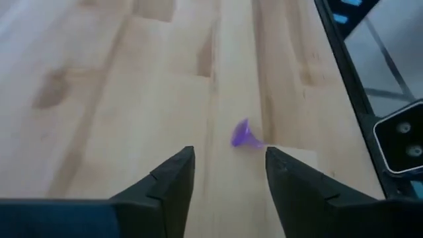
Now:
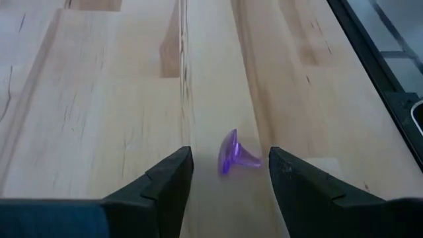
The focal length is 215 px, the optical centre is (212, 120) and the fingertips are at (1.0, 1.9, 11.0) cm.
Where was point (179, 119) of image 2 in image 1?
[207, 108]
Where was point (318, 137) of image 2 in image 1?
[305, 135]
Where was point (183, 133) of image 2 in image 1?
[209, 118]
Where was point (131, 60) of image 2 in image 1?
[176, 60]
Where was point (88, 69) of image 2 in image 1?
[145, 62]
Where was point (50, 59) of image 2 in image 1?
[120, 52]
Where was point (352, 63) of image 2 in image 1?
[339, 89]
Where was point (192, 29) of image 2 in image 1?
[223, 44]
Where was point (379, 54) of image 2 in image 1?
[361, 87]
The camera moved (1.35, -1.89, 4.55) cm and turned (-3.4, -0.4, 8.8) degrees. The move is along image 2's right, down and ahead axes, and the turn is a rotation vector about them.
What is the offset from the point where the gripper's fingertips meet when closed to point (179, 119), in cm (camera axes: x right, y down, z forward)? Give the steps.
Match in image 1: (207, 108)
Lens distortion: small
With the camera's turn undone = (207, 108) rotated by (3.4, 0.4, -8.8) degrees = (206, 96)
Disparity in x = 206 - 179 = 27 px
Pixels from centre = 206 - 212 = -6 px
Depth = (focal length * move right - pixels from centre * move ahead) / disparity = (215 * 1.35 - (-6) * 4.55) / 27 = (290.25 - (-27.3)) / 27 = 317.55 / 27 = 11.8 cm
Right of the camera = (x - centre x) * depth / focal length = (179 - 212) * 11.8 / 215 = -1.8 cm
Down from the camera = (y - centre y) * depth / focal length = (119 - 120) * 11.8 / 215 = -0.1 cm
From the fingertips = (right, down, depth) - fingertips = (-1.8, -0.1, 11.8) - (1.0, 1.9, 11.0) = (-2.8, -2.0, 0.8) cm
Between the fingers? maybe
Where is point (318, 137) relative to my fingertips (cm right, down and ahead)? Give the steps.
Match in image 1: (305, 135)
Lens distortion: small
With the camera's turn undone = (305, 135) rotated by (3.4, 0.4, -8.8) degrees = (307, 108)
Disparity in y = 108 - 137 = -29 px
Pixels from centre = 108 - 120 = -12 px
Depth = (focal length * move down - pixels from centre * move ahead) / disparity = (215 * (-1.89) - (-12) * 4.55) / (-29) = (-406.35 - (-54.6)) / (-29) = -351.75 / (-29) = 12.1 cm
Right of the camera = (x - centre x) * depth / focal length = (318 - 212) * 12.1 / 215 = 6.0 cm
Down from the camera = (y - centre y) * depth / focal length = (137 - 120) * 12.1 / 215 = 1.0 cm
From the fingertips = (right, down, depth) - fingertips = (6.0, 1.0, 12.1) - (1.0, 1.9, 11.0) = (5.0, -0.9, 1.1) cm
Between the fingers? maybe
